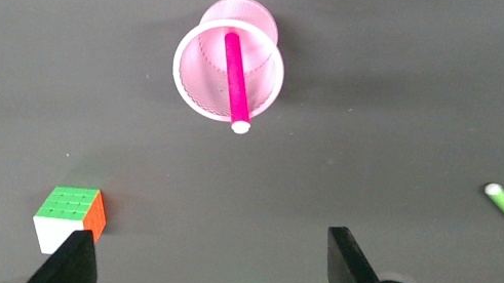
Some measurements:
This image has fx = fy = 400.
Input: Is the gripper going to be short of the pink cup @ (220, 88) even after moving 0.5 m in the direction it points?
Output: nope
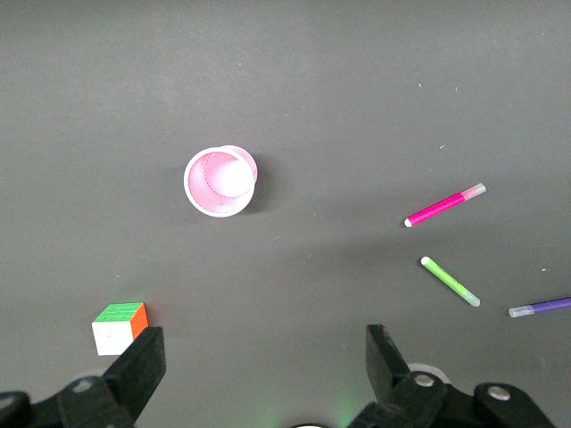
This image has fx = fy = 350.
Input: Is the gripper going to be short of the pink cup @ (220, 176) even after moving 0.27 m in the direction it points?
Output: yep
